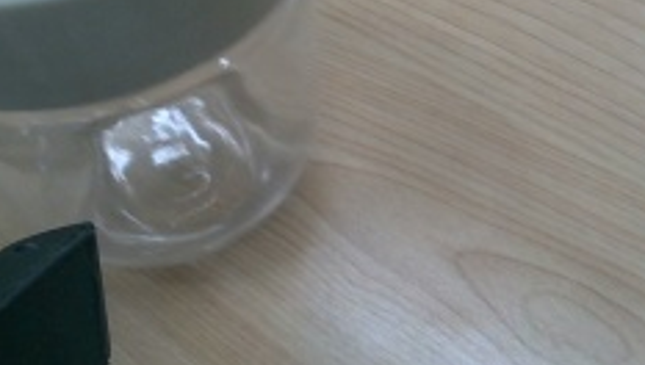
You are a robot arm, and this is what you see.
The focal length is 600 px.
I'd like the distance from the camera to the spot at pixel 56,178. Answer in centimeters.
The depth is 16.1 centimeters.
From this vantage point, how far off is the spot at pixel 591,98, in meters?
The spot at pixel 591,98 sits about 0.176 meters away.
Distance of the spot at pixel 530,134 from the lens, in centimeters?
Close to 16.9 centimeters.
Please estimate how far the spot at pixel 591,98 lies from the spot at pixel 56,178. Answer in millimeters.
Roughly 152 millimeters in a straight line.
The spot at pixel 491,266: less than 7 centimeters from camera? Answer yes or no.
No.
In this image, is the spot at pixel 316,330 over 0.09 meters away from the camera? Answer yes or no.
Yes.
